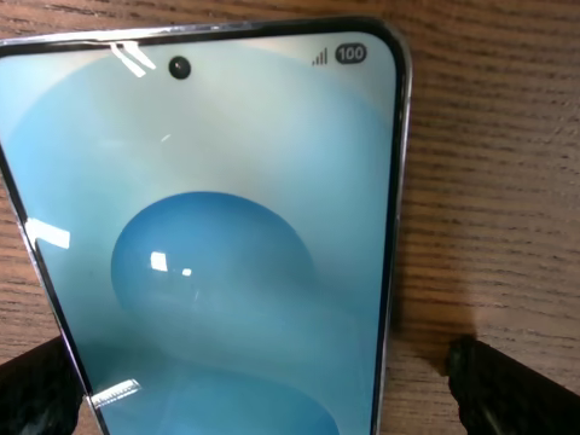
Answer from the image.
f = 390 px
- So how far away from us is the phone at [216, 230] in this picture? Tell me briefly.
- Around 2.9 in.
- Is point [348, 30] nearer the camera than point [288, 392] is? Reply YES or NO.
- YES
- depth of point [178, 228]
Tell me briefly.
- Roughly 2.9 in from the viewpoint.
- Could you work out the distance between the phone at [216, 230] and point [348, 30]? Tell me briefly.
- roughly 1.6 in
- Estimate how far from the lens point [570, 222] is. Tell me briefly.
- It's about 3.1 in away.
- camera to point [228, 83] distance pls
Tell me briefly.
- 2.5 in, roughly.
